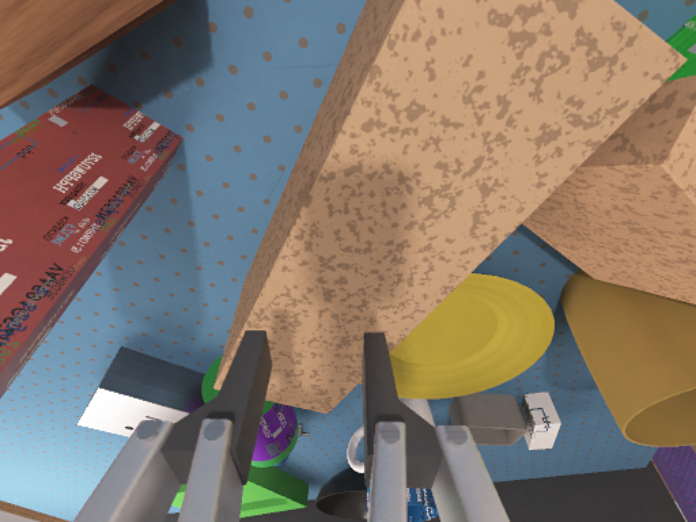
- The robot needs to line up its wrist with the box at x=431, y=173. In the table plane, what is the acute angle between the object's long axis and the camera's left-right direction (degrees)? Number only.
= 64
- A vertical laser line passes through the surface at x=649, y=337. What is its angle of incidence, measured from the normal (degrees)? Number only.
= 89
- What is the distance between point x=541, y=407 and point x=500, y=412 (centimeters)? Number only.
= 4.3
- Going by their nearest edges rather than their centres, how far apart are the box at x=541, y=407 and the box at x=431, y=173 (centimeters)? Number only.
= 24.9
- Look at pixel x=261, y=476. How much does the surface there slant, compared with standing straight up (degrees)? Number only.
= 1
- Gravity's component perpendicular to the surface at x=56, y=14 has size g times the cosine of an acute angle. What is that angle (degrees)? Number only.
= 0
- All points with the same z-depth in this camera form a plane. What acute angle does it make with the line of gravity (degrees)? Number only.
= 47
